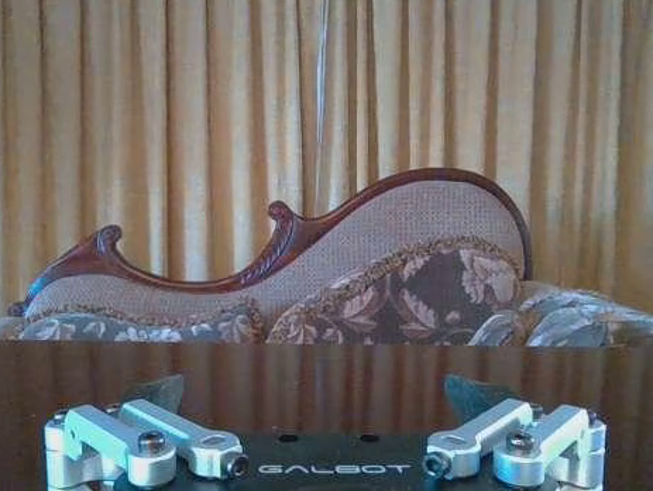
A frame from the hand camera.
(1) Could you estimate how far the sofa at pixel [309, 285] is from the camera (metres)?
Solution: 1.73
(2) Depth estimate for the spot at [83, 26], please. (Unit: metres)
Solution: 2.23
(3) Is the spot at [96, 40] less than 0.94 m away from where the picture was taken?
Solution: No.
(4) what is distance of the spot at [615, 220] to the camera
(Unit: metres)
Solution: 2.34
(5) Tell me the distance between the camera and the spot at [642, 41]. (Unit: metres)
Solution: 2.33
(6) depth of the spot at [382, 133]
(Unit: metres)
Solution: 2.32
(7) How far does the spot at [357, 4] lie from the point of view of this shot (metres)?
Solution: 2.27
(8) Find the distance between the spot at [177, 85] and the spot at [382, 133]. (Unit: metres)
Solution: 0.87
